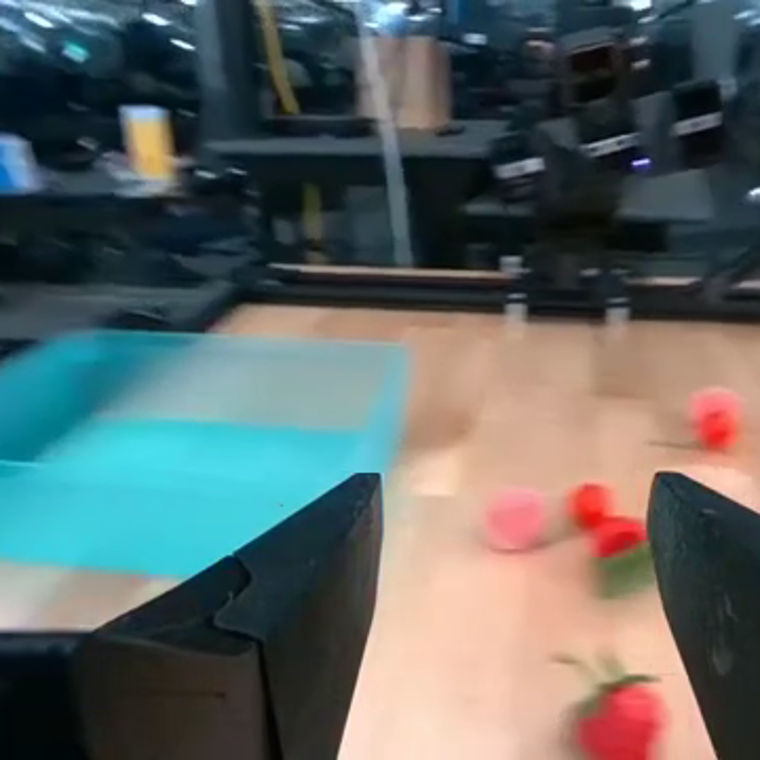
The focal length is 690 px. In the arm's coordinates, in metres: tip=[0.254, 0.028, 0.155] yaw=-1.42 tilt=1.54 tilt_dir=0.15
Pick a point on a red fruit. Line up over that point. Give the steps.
Red fruit: pixel (617, 535)
Going straight down, the gripper lands: below the image
Offset right in the image ≈ 0.071 m
Offset up in the image ≈ 0.195 m
Image right, in the arm's axes = (cos(yaw), sin(yaw)) = (cos(-1.42), sin(-1.42)) = (0.150, -0.989)
Image up, in the arm's axes = (-sin(yaw), cos(yaw)) = (0.989, 0.150)
Move = offset right * image right + offset up * image up = 0.071 * (0.150, -0.989) + 0.195 * (0.989, 0.150) = (0.204, -0.041) m
Goal = tip + move = (0.254, 0.028) + (0.204, -0.041) = (0.458, -0.013) m
Length of the move = sqrt(0.204^2 + (-0.041)^2) = 0.208 m
Lined up before moving (within 0.02 m)? 0.208 >= 0.02, so no
